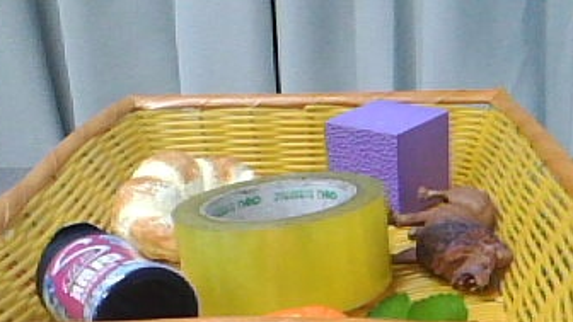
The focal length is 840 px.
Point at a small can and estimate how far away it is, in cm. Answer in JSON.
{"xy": [92, 273], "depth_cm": 35.9}
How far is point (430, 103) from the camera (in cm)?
61.1
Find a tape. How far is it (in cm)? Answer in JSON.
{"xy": [294, 239], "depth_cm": 39.0}
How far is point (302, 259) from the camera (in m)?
0.394
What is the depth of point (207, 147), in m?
0.611
